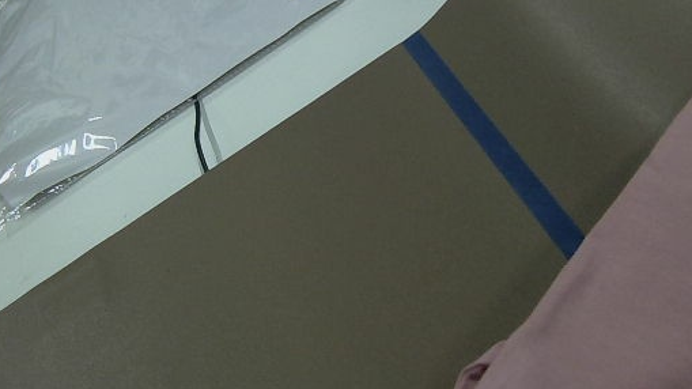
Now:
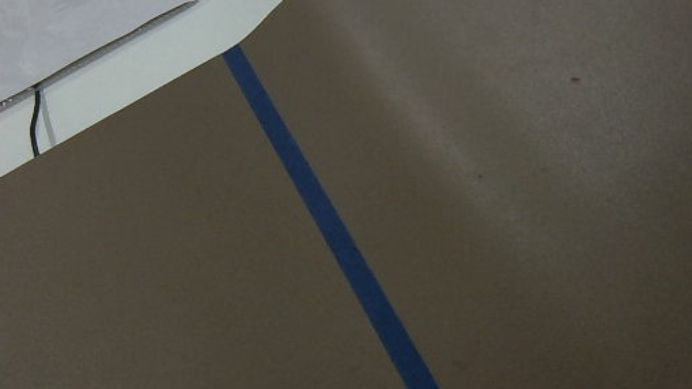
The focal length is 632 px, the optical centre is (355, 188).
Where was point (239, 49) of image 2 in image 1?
[421, 36]
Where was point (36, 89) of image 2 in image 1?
[195, 99]
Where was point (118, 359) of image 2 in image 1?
[333, 362]
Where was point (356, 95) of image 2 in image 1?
[561, 73]
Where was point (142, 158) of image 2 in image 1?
[331, 155]
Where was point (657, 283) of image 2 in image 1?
out of view
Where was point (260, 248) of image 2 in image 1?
[472, 242]
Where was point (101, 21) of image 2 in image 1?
[251, 28]
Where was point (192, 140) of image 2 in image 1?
[382, 134]
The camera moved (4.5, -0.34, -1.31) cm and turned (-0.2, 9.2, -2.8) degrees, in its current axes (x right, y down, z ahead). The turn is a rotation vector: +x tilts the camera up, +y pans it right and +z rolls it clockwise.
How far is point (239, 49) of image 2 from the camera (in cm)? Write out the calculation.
Same point in image 1: (421, 36)
Lens distortion: small
Corrected for the turn = (421, 36) rotated by (0.2, -9.2, 2.8) degrees = (327, 35)
Shift in x = 327 - 239 = 88 px
Pixels from centre = 327 - 355 = -28 px
Depth = (focal length * move right - pixels from centre * move ahead) / shift = (632 * 4.5 - (-28) * (-1.31)) / 88 = (2844 - 36.68) / 88 = 2807.32 / 88 = 31.9 cm
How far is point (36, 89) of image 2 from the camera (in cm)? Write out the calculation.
Same point in image 1: (195, 99)
Lens distortion: small
Corrected for the turn = (195, 99) rotated by (0.2, -9.2, 2.8) degrees = (86, 81)
Shift in x = 86 - 36 = 50 px
Pixels from centre = 86 - 355 = -269 px
Depth = (focal length * move right - pixels from centre * move ahead) / shift = (632 * 4.5 - (-269) * (-1.31)) / 50 = (2844 - 352.39) / 50 = 2491.61 / 50 = 49.8 cm
